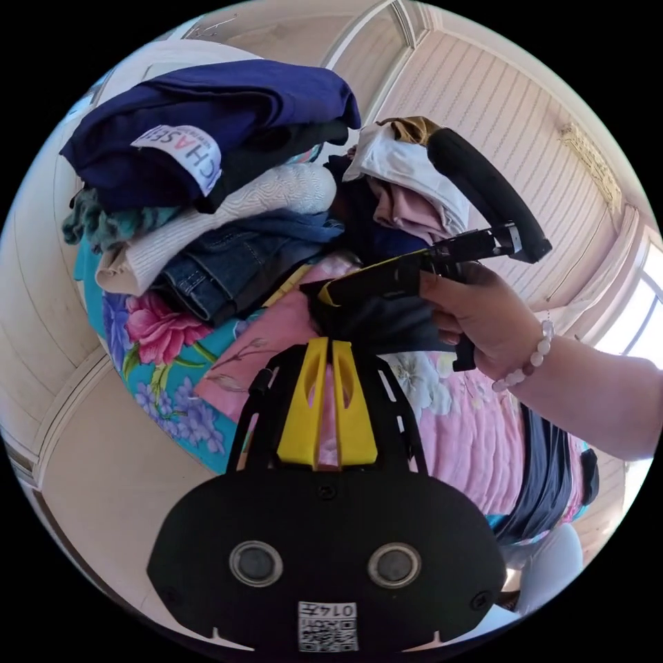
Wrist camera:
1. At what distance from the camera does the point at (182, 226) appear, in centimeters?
I'd say 10.3 cm.
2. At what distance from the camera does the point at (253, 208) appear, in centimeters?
I'd say 15.1 cm.
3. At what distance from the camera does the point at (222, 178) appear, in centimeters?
I'd say 8.5 cm.
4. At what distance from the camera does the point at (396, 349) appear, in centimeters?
I'd say 22.6 cm.
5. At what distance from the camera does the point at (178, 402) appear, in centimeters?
I'd say 16.7 cm.
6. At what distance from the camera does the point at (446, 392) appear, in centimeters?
I'd say 22.6 cm.
